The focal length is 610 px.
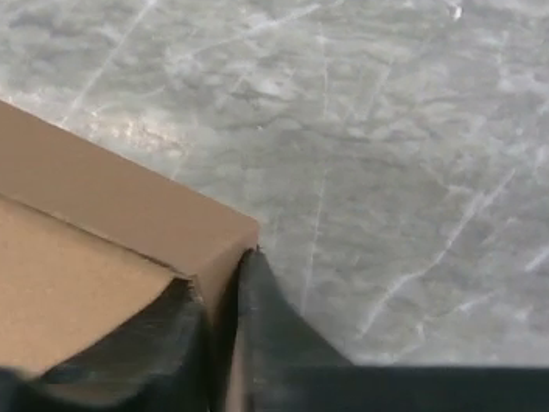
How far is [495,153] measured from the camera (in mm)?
360

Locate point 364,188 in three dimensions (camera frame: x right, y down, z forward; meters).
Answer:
(0.052, -0.010, 0.359)

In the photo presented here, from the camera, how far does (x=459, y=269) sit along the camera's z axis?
35.5 centimetres

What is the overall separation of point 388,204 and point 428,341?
8.1cm

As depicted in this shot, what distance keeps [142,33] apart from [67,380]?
0.327 metres

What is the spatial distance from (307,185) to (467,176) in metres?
0.093

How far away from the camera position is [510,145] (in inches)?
14.19

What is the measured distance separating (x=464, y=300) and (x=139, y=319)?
28.9cm

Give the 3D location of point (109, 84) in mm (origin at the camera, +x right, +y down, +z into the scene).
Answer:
(-101, -74, 366)

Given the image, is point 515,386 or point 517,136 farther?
point 517,136

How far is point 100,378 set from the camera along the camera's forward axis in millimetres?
74

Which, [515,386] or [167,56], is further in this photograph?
[167,56]

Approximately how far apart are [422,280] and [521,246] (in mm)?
60

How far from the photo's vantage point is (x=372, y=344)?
35.1 cm

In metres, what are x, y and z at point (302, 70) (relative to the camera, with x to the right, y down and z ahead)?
(0.016, -0.081, 0.365)

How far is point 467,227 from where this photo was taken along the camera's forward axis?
35.7cm

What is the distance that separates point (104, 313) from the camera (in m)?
0.147

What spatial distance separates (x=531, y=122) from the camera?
362mm

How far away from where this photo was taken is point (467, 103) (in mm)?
363

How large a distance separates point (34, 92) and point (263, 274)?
293 mm
